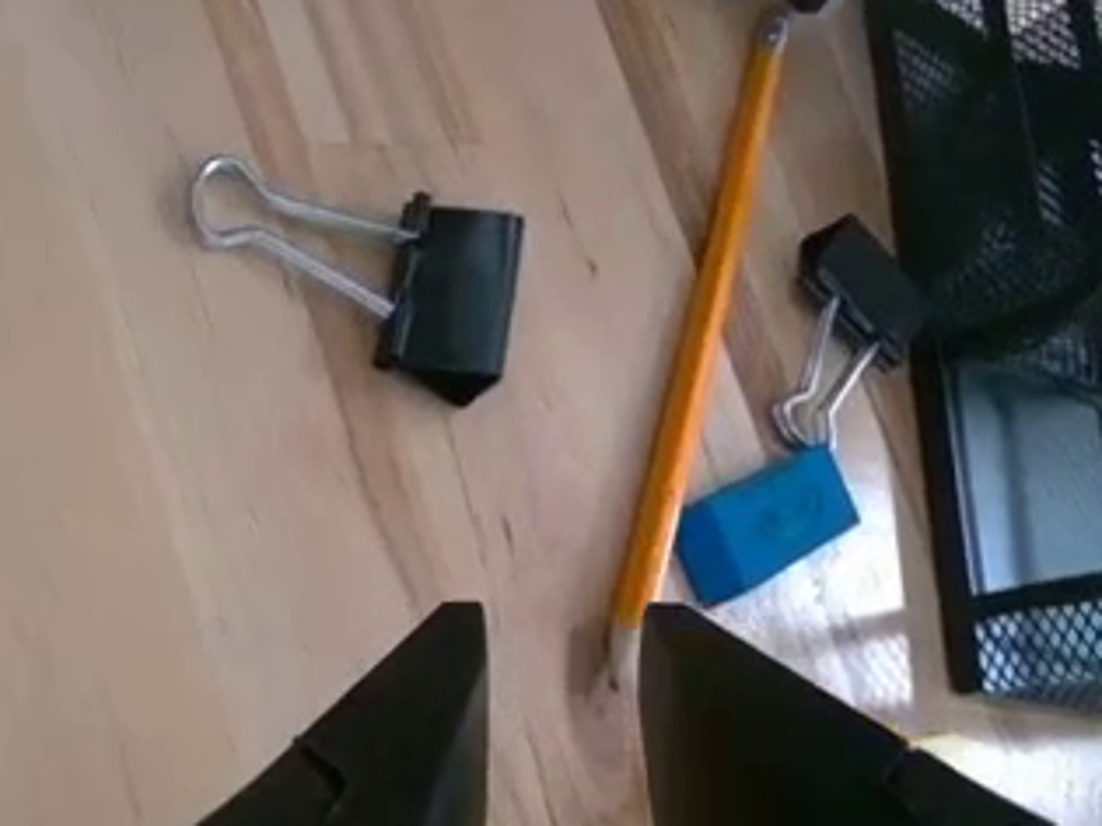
* **object width the small blue eraser:** 1.9cm
* **farther from viewpoint the pencil near 757,92 vs the black binder clip near 446,306:** The pencil
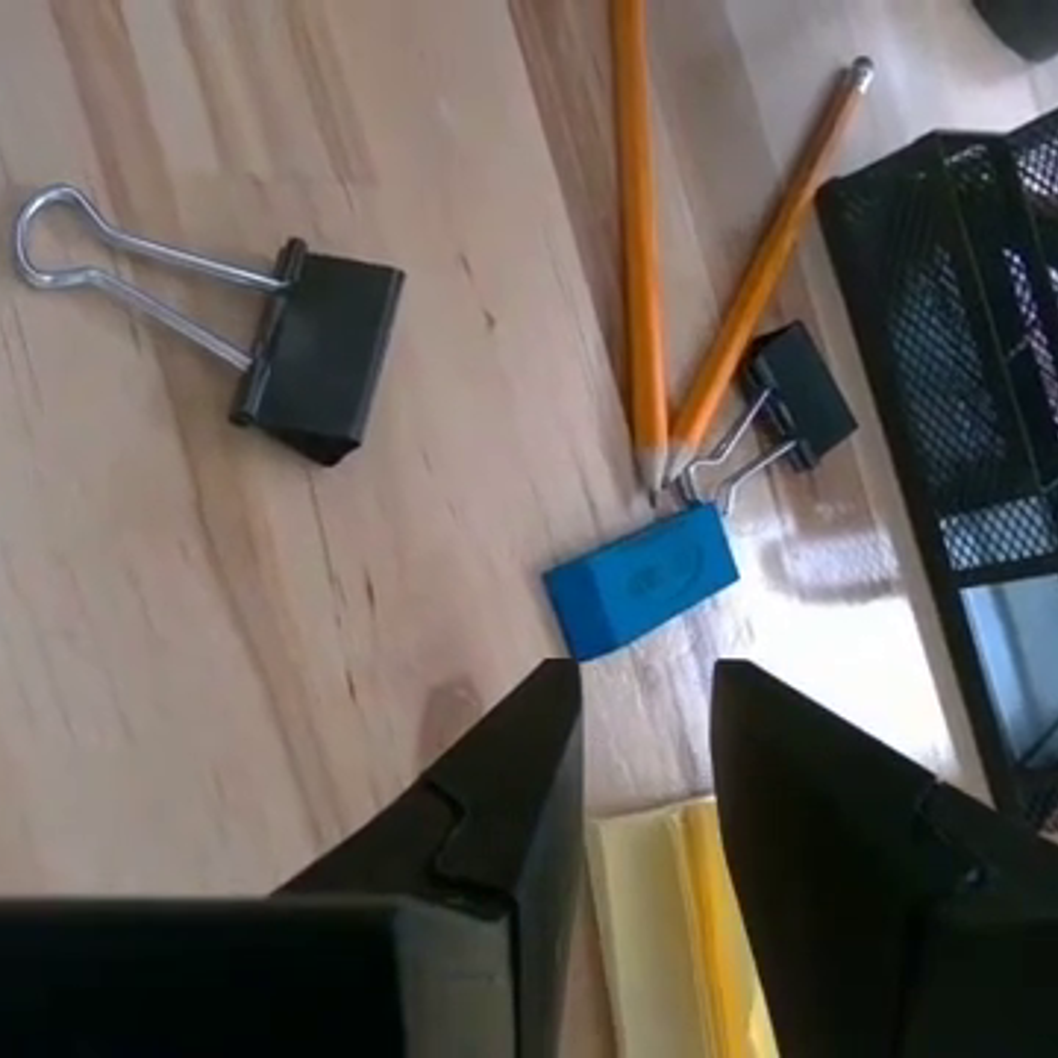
* **farther from viewpoint the small blue eraser vs the black binder clip near 312,362:** The small blue eraser
